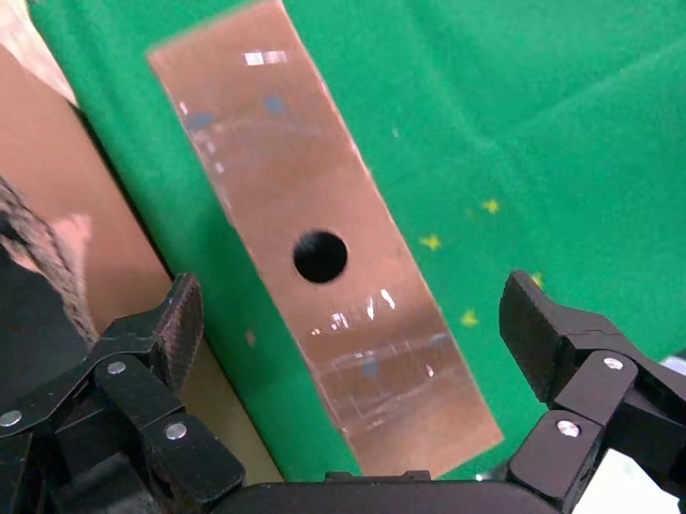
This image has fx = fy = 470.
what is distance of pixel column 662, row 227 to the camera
Approximately 467 mm.
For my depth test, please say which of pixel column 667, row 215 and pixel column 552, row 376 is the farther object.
Probably pixel column 667, row 215.
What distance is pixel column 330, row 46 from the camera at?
Roughly 389 mm from the viewpoint.
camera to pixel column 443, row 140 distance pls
The depth is 415 mm.
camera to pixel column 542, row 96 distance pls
Roughly 434 mm.
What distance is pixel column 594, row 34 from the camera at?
443 mm.
